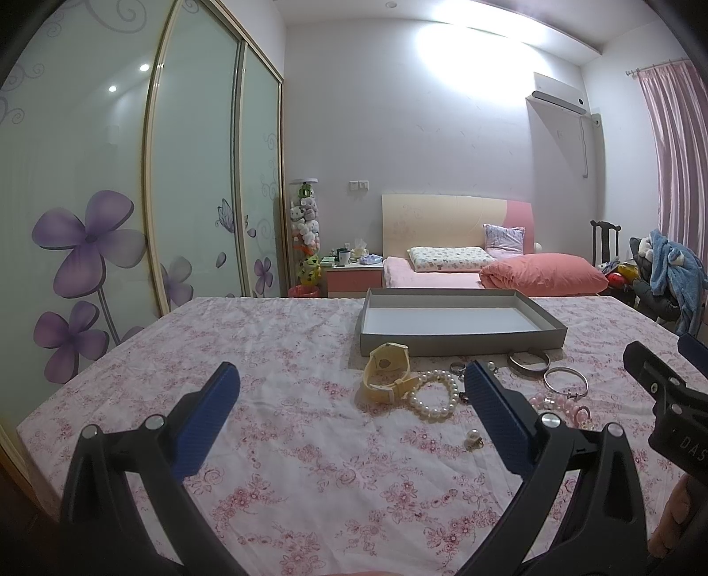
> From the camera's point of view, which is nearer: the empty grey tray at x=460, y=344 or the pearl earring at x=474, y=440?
The pearl earring
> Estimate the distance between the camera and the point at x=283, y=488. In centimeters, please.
16.6cm
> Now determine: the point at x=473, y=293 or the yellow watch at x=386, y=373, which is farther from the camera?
The point at x=473, y=293
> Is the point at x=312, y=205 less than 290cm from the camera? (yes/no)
Yes
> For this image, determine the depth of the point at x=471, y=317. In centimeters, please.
47.2cm
